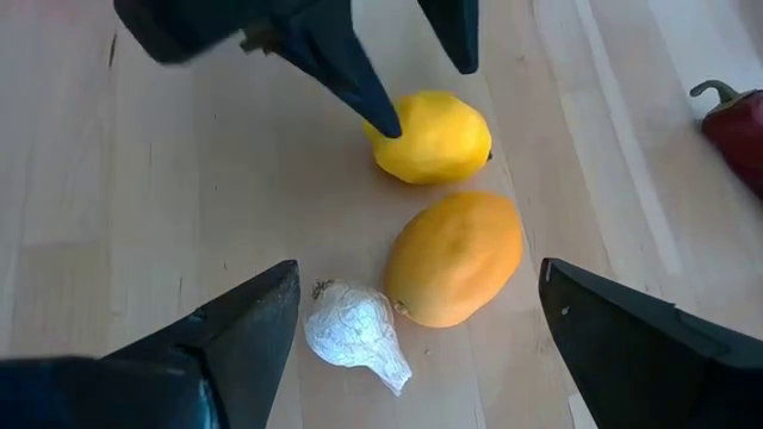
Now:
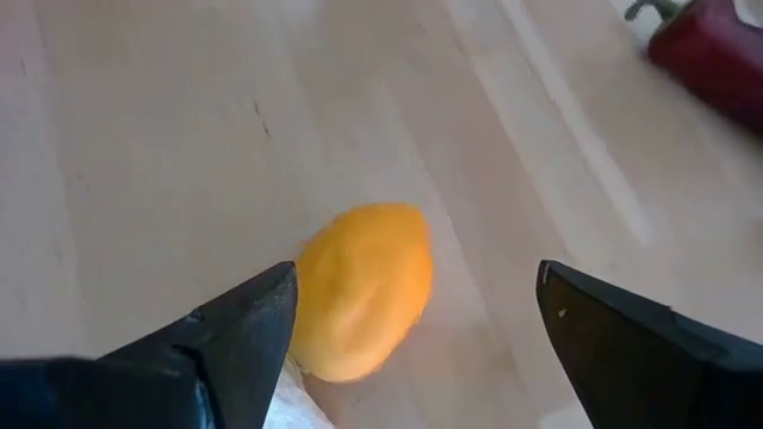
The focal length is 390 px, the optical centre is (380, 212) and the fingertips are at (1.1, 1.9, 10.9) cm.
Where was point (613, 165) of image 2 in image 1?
[660, 210]
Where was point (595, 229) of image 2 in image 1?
[637, 256]
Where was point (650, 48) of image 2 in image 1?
[704, 122]
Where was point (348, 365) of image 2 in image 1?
[453, 311]
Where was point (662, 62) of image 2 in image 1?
[712, 136]
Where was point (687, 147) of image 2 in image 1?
[718, 208]
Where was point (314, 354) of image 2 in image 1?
[427, 296]
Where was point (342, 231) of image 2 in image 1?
[469, 203]
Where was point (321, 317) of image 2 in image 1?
[444, 267]
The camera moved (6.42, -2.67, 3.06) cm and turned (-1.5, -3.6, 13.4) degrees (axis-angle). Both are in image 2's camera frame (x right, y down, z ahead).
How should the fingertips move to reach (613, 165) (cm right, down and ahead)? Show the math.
Same point in image 1: (660, 210)
Lens distortion: small
Corrected for the turn = (660, 210) rotated by (1.5, 3.6, -13.4) degrees = (690, 128)
Disparity in x = 690 - 613 = 77 px
Pixels from centre = 690 - 380 = 310 px
Depth = (focal length · move right - pixels from centre · move ahead) / disparity = (390 · 6.42 - 310 · 3.06) / 77 = (2503.8 - 948.6) / 77 = 1555.2 / 77 = 20.2 cm
Right of the camera ≈ 12.3 cm
Down from the camera ≈ -2.5 cm
From the fingertips = (right, down, depth) - fingertips = (12.3, -2.5, 20.2) - (1.1, 1.9, 10.9) = (11.2, -4.4, 9.3) cm
Between the fingers? no
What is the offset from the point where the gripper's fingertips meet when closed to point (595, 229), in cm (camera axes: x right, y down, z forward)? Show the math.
Same point in image 1: (637, 256)
Lens distortion: small
Corrected for the turn = (637, 256) rotated by (1.5, 3.6, -13.4) degrees = (676, 181)
Disparity in x = 676 - 595 = 81 px
Pixels from centre = 676 - 380 = 296 px
Depth = (focal length · move right - pixels from centre · move ahead) / disparity = (390 · 6.42 - 296 · 3.06) / 81 = (2503.8 - 905.76) / 81 = 1598.04 / 81 = 19.7 cm
Right of the camera = (x - centre x) · depth / focal length = (595 - 380) · 19.7 / 390 = 10.9 cm
Down from the camera = (y - centre y) · depth / focal length = (229 - 212) · 19.7 / 390 = 0.9 cm
From the fingertips = (right, down, depth) - fingertips = (10.9, 0.9, 19.7) - (1.1, 1.9, 10.9) = (9.8, -1.0, 8.8) cm
Between the fingers? no
